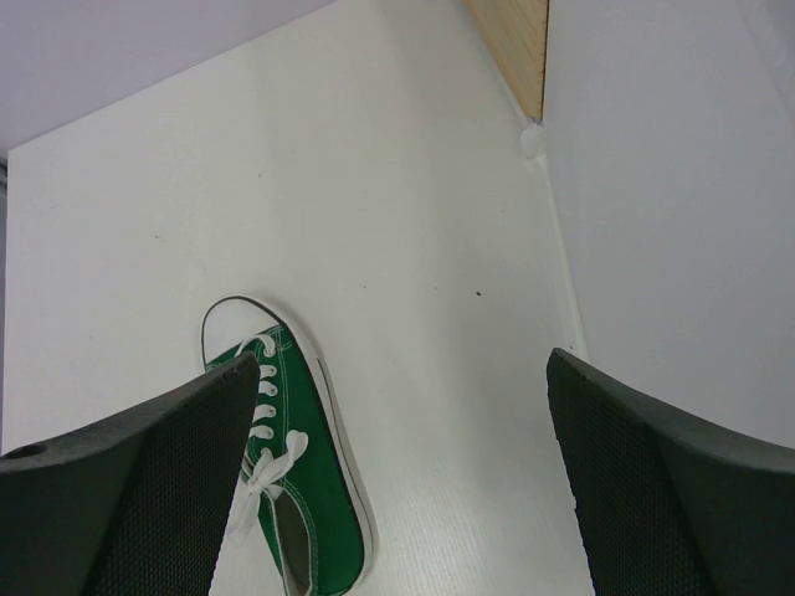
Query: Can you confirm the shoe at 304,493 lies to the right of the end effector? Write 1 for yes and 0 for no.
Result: 0
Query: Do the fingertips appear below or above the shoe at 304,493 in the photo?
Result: above
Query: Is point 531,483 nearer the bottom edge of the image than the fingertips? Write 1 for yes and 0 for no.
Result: 1
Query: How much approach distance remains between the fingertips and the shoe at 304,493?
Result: about 32 mm
